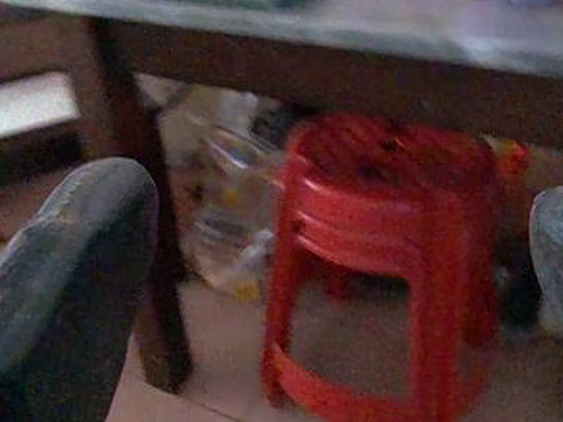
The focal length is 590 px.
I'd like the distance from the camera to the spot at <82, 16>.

About 63 cm.

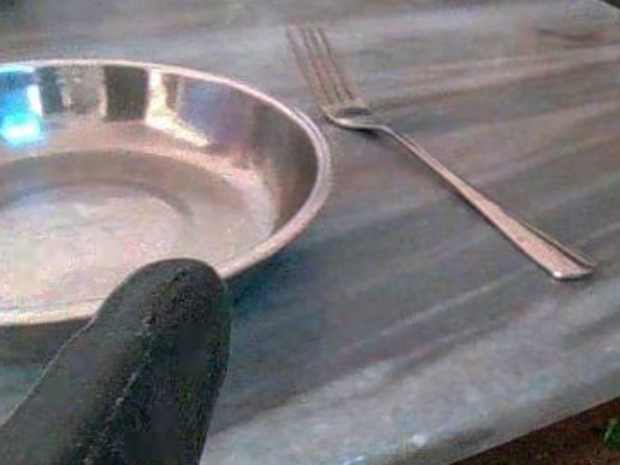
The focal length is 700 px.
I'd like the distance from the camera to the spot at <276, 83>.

About 36 cm.

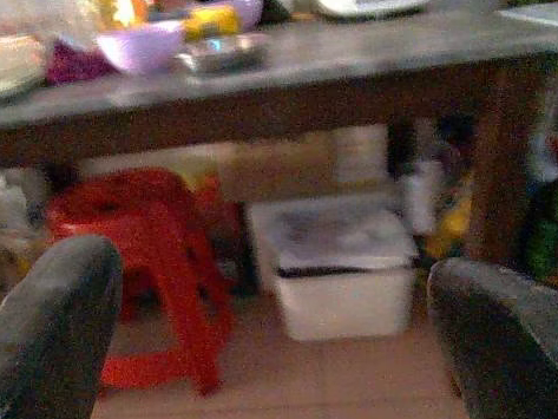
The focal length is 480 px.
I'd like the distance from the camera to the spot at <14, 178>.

About 125 cm.

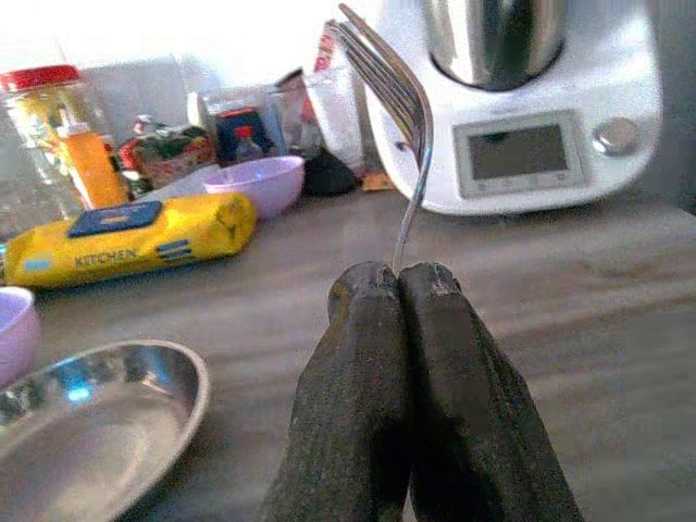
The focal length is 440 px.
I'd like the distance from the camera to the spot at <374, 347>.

About 7 cm.

